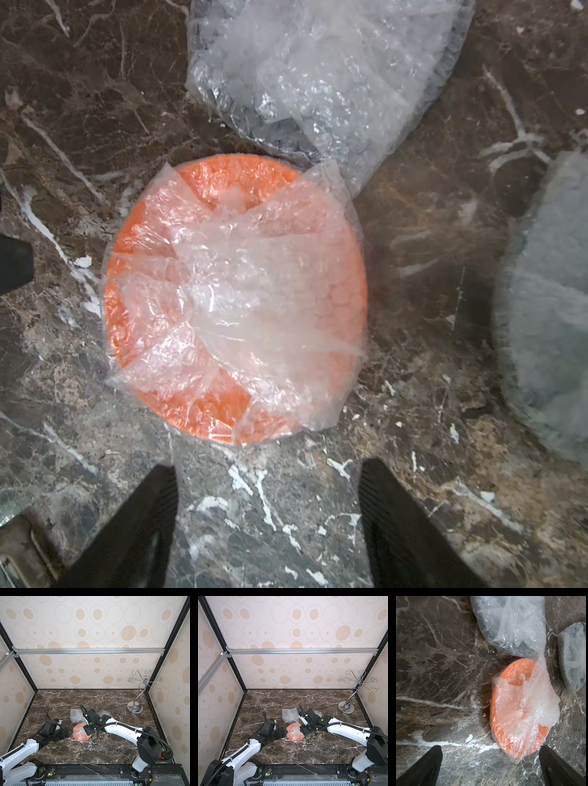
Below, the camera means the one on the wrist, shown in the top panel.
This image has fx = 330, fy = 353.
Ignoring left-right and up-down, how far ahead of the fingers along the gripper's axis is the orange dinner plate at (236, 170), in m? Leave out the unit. 0.131
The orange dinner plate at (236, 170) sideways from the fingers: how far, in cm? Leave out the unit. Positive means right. -1.9
